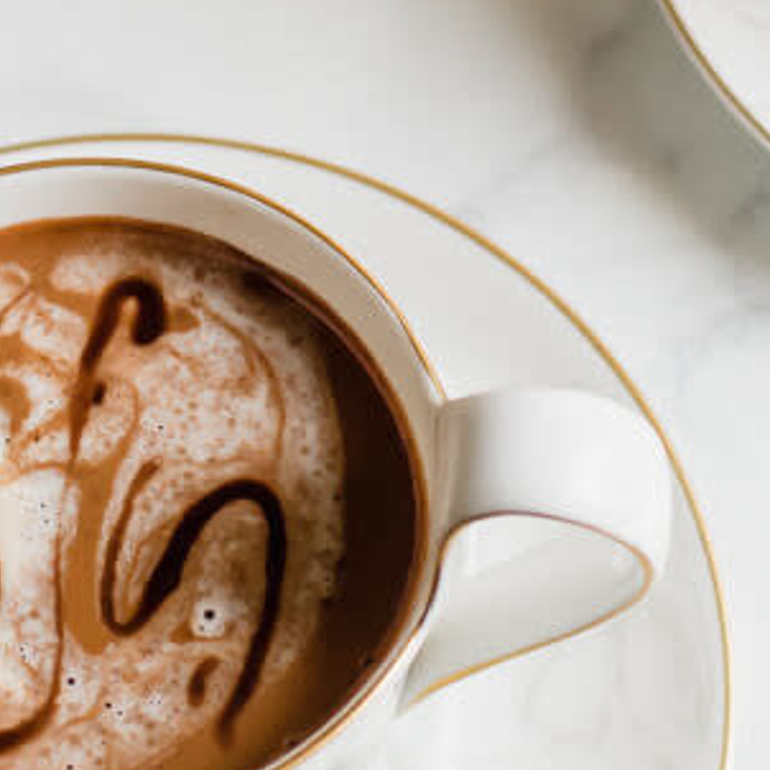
* **closer: point 768,447 or the hot chocolate at pixel 87,521:** the hot chocolate at pixel 87,521
* **sensor-to-point 36,506 distance:** 0.44 m
* **camera distance point 325,24 minus the cup handle at pixel 557,490:** 0.12 m
* **point 192,516 depth estimate:** 0.44 m
* **the hot chocolate at pixel 87,521 → the cup handle at pixel 557,490 length:** 0.06 m
* **distance point 325,24 to point 36,506:** 0.12 m
* **3D distance between point 192,516 and point 768,447:** 0.10 m
